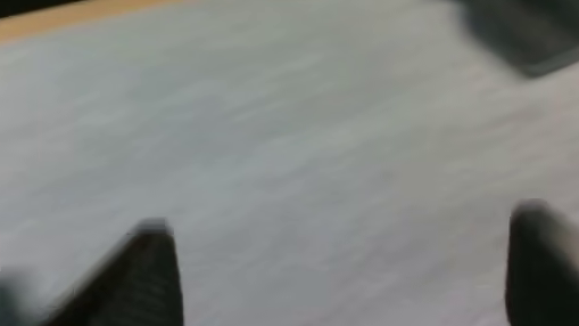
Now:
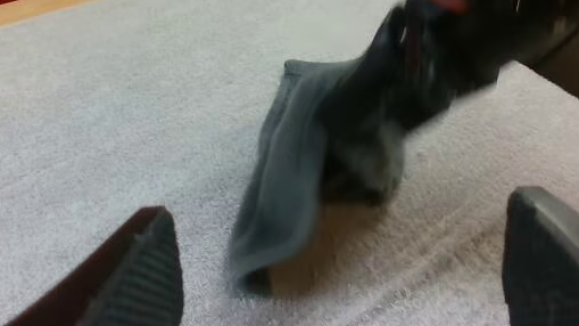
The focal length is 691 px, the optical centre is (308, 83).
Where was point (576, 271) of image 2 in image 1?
on the gripper
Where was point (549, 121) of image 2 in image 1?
out of view
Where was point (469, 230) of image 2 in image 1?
out of view
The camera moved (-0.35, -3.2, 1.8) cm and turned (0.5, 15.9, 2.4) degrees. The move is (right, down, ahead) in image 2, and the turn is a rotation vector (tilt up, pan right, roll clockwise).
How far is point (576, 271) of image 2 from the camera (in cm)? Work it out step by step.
Match in image 1: it moves with the camera, so can't triangulate
Depth by eye ~ 8.2 cm
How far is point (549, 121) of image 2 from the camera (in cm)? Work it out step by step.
Match in image 1: out of view, so can't triangulate
Depth by eye ~ 62.9 cm
